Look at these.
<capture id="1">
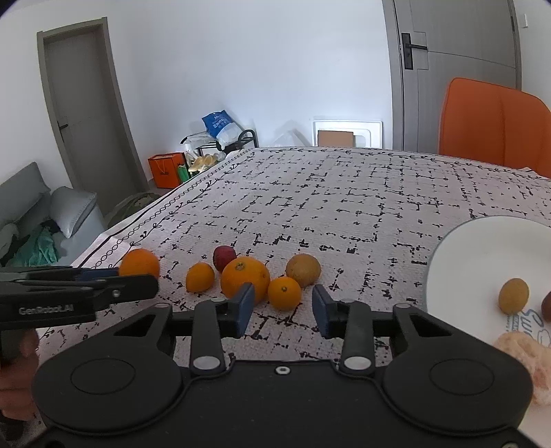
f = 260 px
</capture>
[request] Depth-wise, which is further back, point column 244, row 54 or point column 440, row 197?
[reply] Point column 244, row 54.
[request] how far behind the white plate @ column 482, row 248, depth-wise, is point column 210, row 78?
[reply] Close to 156.0 cm.
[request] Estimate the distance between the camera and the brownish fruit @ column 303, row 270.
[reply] Roughly 19.1 cm from the viewpoint.
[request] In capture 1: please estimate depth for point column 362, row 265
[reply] About 20.7 cm.
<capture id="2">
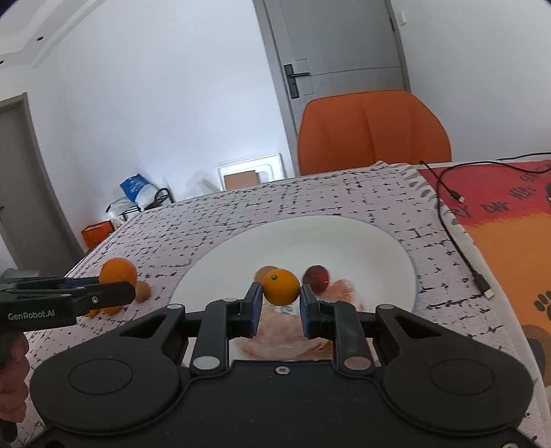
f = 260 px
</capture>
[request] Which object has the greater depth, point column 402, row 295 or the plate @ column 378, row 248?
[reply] The plate @ column 378, row 248 is the more distant one.
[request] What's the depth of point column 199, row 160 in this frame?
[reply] 179.2 cm.
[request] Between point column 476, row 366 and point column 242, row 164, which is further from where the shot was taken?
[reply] My answer is point column 242, row 164.
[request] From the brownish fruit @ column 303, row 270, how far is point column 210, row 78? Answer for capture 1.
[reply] Roughly 203.4 cm.
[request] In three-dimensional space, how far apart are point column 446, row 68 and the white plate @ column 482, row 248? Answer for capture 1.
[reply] Just about 152.4 cm.
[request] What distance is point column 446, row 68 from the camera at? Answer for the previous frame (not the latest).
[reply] Its depth is about 105.3 cm.
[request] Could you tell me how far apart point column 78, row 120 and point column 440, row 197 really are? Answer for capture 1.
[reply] Best guess: 270.3 cm.
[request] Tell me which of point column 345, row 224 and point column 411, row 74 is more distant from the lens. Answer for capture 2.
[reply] That would be point column 411, row 74.
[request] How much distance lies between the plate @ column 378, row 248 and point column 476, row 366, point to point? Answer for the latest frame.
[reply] I get 17.7 cm.
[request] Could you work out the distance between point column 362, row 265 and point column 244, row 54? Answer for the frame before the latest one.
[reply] That's roughly 185.9 cm.
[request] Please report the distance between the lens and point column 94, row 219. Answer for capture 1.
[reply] Close to 124.6 cm.
